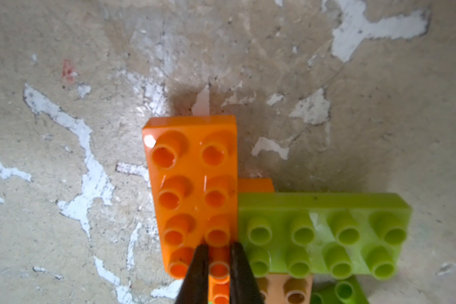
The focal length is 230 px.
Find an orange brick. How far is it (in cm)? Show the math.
Pixel: (189, 144)
Edges: (153, 198), (236, 195)
Size in pixels = √((236 - 153)² + (198 - 195)²) = 83 px
Physical size ≈ 3.0 cm
Depth = focal length · physical size / size in pixels = 230 · 3.0 / 83 = 8.3 cm
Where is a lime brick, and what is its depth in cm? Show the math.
Pixel: (339, 235)
Edges: (238, 235), (406, 236)
Size in pixels = √((406 - 238)² + (236 - 235)²) = 168 px
Physical size ≈ 6.2 cm
Depth = focal length · physical size / size in pixels = 230 · 6.2 / 168 = 8.5 cm
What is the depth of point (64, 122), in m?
0.100
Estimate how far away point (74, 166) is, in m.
0.108
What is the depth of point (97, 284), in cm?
13.5
